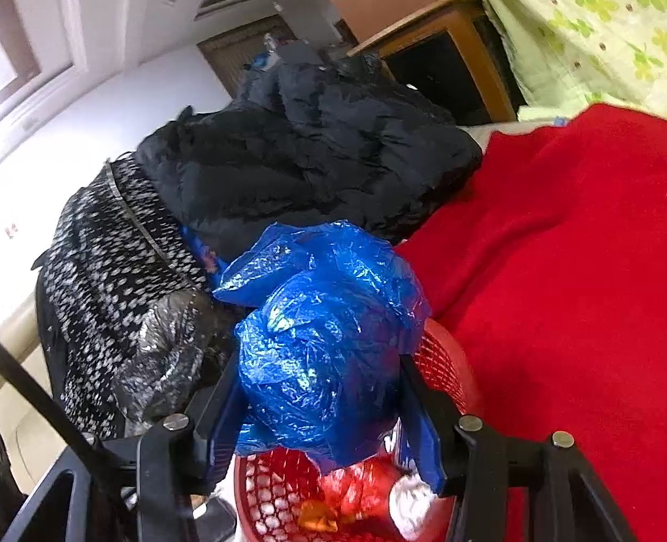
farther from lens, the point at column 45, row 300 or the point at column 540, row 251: the point at column 45, row 300
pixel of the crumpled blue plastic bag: column 323, row 338
